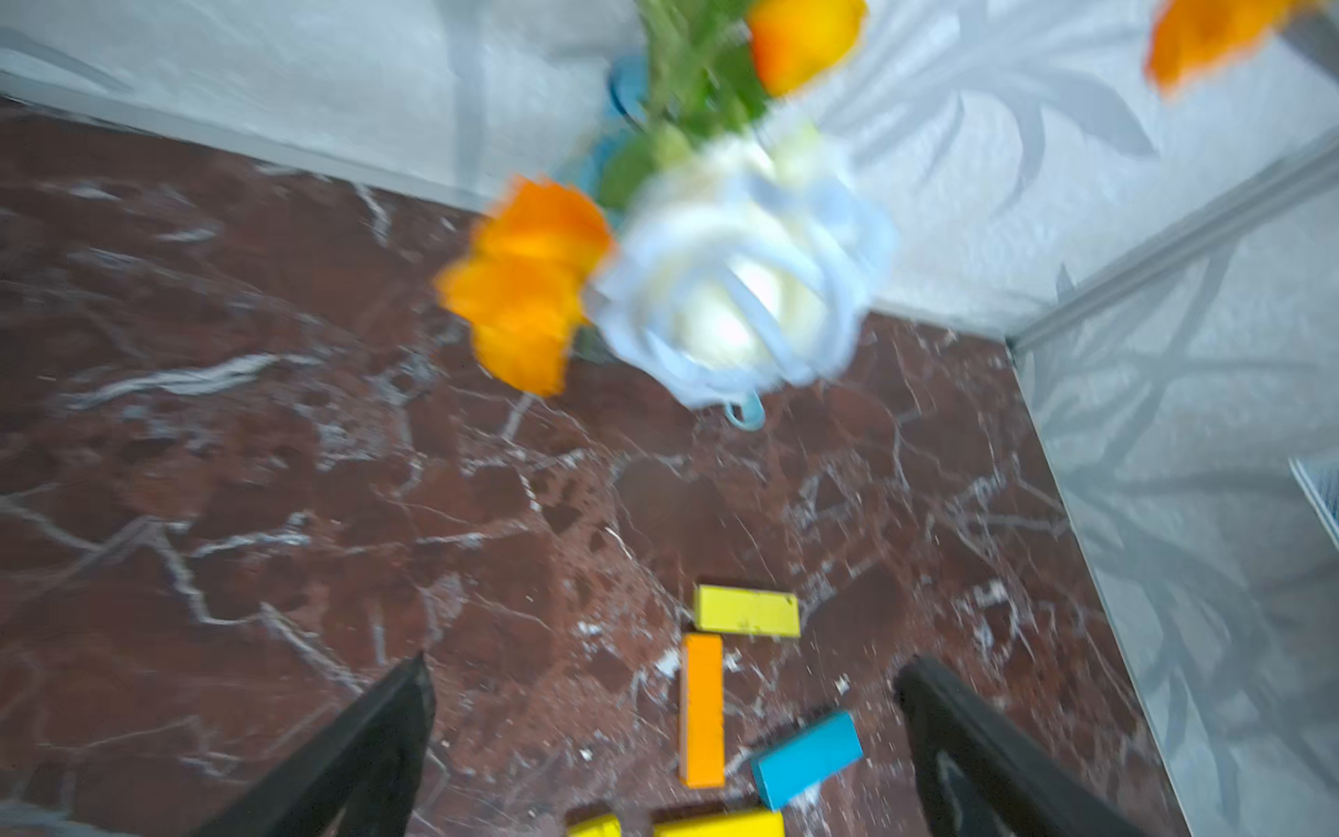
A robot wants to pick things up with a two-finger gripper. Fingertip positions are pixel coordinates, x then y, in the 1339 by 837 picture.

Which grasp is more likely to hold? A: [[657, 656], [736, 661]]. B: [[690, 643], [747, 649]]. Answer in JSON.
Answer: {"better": "A", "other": "finger_hits_object"}

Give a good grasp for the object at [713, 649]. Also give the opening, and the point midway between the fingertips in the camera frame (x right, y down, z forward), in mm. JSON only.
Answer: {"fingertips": [[665, 706], [727, 706]], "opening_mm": 50, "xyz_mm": [22, 198, 343]}

